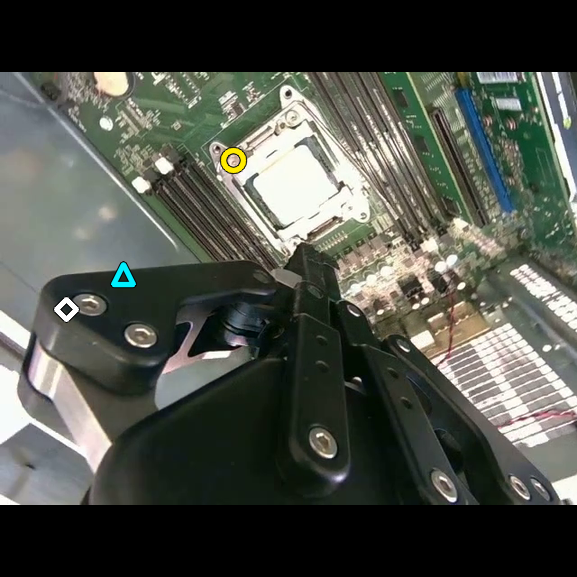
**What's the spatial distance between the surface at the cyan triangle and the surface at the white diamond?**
about 18 millimetres

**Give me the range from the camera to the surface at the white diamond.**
about 67 millimetres

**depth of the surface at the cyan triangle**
about 83 millimetres

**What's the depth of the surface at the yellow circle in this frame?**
about 229 millimetres

